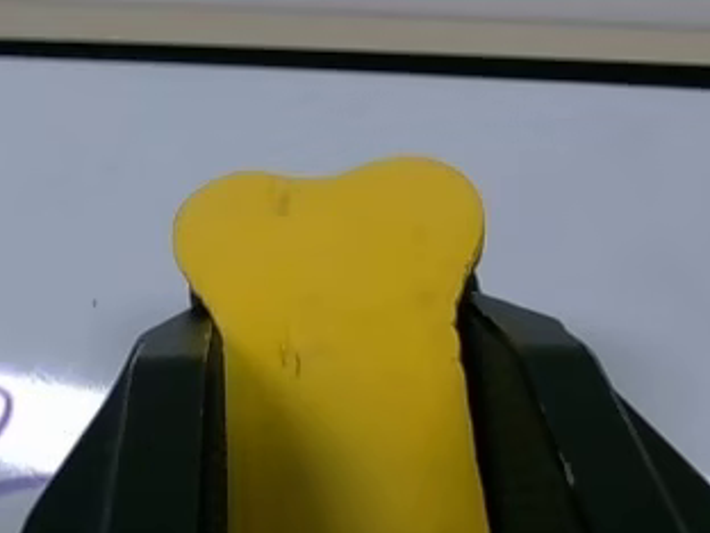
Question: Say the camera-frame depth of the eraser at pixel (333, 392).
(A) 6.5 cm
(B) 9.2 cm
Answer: B

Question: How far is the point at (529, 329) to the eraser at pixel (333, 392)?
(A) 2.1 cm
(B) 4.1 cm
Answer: A

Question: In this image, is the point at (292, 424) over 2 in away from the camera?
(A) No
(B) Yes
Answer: B

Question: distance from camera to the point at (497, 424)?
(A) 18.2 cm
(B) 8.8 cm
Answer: B

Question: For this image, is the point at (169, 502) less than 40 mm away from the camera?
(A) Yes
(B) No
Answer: B

